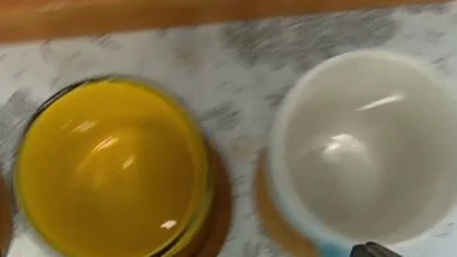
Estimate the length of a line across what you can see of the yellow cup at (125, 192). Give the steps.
Physical span ≈ 8.4 cm
Edge pixels: (49, 245), (205, 139)
Apparent span = √((205 - 49)² + (245 - 139)²) = 189 px
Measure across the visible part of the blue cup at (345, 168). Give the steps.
Physical span ≈ 7.6 cm
Edge pixels: (277, 118), (428, 229)
Apparent span = √((428 - 277)² + (229 - 118)²) = 187 px
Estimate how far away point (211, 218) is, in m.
0.348
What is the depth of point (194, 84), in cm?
36.9
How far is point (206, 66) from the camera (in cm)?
37.0
